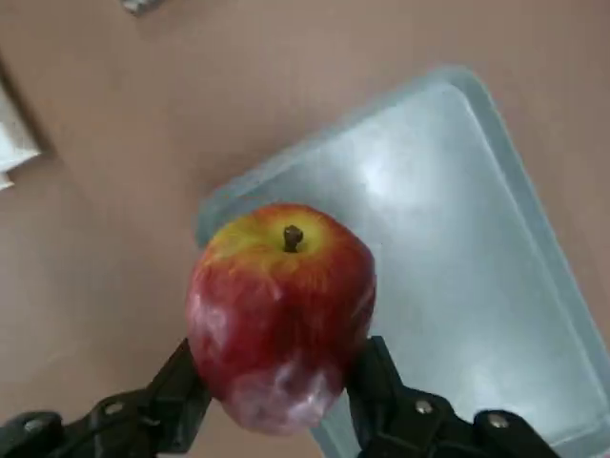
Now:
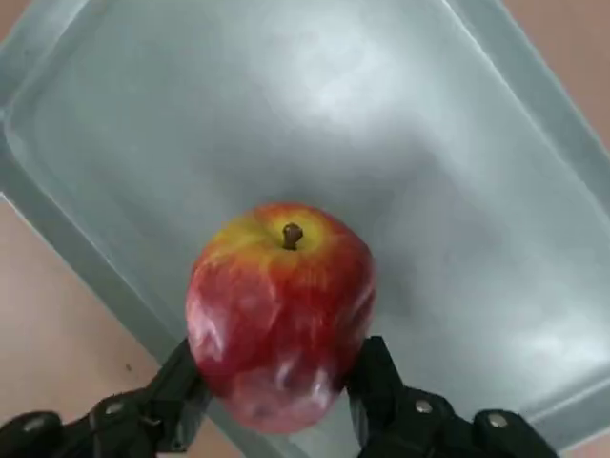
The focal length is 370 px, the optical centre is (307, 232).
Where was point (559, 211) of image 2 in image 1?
[556, 335]
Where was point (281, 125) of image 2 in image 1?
[408, 256]
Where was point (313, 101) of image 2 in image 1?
[431, 247]
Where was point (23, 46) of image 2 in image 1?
[247, 170]
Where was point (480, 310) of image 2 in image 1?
[501, 385]
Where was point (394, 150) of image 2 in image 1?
[472, 284]
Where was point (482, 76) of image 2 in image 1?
[530, 256]
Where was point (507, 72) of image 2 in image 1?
[544, 257]
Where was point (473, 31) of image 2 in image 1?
[530, 231]
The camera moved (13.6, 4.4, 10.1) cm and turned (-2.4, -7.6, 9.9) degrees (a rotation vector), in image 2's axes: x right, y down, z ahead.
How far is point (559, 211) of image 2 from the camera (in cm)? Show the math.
Same point in image 1: (556, 335)
Lens distortion: small
Corrected for the turn = (556, 335) rotated by (2.4, 7.6, -9.9) degrees = (647, 276)
Disparity in x = 647 − 559 = 88 px
Pixels from centre = 647 − 307 = 340 px
Depth = (focal length × move right − pixels from centre × move ahead) / disparity = (370 × 13.6 − 340 × 10.1) / 88 = (5032 − 3434) / 88 = 1598 / 88 = 18.2 cm
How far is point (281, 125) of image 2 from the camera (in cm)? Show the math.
Same point in image 1: (408, 256)
Lens distortion: small
Corrected for the turn = (408, 256) rotated by (2.4, 7.6, -9.9) degrees = (464, 218)
Disparity in x = 464 − 281 = 183 px
Pixels from centre = 464 − 307 = 157 px
Depth = (focal length × move right − pixels from centre × move ahead) / disparity = (370 × 13.6 − 157 × 10.1) / 183 = (5032 − 1585.7) / 183 = 3446.3 / 183 = 18.8 cm
